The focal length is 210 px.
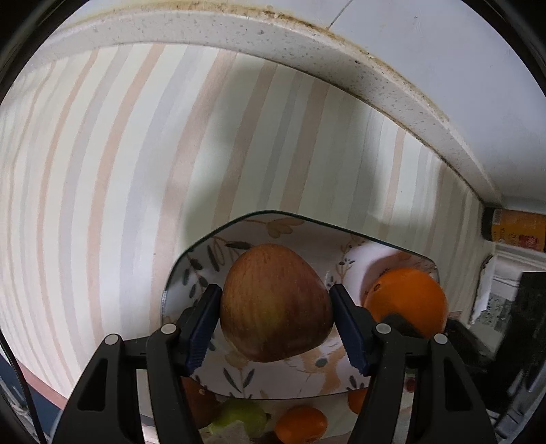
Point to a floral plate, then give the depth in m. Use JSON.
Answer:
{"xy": [191, 273], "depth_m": 0.116}

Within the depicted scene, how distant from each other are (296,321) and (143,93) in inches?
7.13

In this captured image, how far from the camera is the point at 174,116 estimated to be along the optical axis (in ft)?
0.387

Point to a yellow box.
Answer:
(515, 232)

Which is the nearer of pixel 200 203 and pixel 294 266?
pixel 294 266

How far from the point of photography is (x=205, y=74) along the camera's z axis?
0.116 metres

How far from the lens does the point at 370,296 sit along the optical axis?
0.495 ft

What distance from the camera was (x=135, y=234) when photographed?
12.4cm

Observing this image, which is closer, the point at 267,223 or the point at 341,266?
the point at 267,223

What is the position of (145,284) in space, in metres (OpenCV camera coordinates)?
(-0.096, 0.039, 0.130)

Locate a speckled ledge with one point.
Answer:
(239,34)

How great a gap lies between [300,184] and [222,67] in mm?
112

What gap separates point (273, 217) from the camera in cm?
11.9

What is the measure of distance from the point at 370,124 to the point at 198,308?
18.9cm

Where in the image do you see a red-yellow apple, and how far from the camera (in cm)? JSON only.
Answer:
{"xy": [276, 304], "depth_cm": 8.9}

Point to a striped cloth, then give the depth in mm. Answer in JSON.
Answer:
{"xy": [119, 205], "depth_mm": 118}

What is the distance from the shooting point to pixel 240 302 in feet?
0.302

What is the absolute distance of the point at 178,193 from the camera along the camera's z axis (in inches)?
5.03

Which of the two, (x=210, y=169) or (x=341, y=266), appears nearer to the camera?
(x=210, y=169)

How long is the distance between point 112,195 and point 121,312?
9.3 cm

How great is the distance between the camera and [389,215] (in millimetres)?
170

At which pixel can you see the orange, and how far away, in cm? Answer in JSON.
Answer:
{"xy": [406, 297], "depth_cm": 11.6}

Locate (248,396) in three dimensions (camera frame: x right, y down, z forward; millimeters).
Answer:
(-21, 137, 134)
